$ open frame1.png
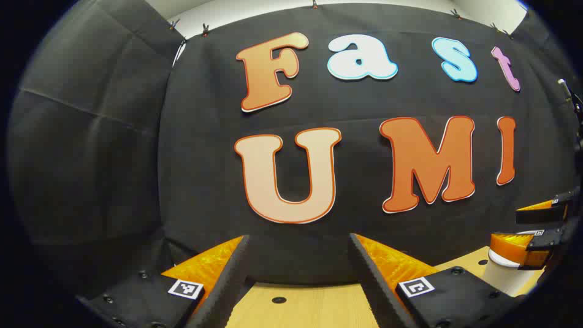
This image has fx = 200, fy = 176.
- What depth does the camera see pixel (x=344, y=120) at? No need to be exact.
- approx. 525 mm
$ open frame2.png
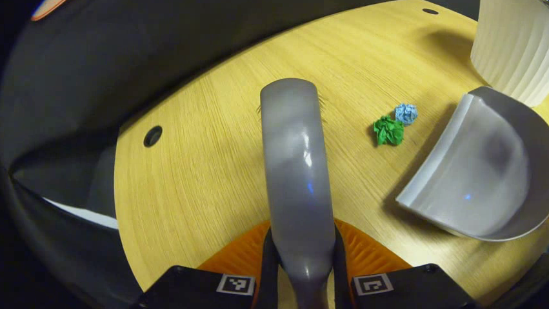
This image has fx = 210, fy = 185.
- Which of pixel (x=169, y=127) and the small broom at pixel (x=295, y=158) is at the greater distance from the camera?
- pixel (x=169, y=127)
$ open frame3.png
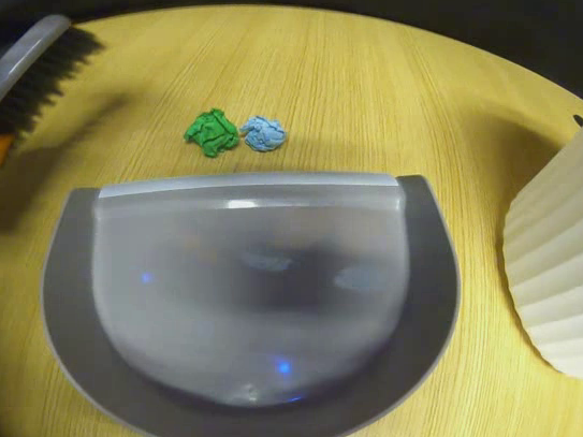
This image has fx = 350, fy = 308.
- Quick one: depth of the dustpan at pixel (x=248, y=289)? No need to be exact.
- approx. 163 mm
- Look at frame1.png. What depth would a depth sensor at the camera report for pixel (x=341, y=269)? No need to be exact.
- approx. 525 mm
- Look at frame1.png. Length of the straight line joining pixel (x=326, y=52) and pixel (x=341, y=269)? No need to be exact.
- approx. 828 mm
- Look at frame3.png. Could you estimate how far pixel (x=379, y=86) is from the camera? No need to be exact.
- approx. 299 mm
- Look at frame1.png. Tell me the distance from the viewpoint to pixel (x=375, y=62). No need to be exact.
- approx. 528 mm
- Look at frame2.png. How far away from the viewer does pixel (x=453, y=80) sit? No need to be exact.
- approx. 209 mm
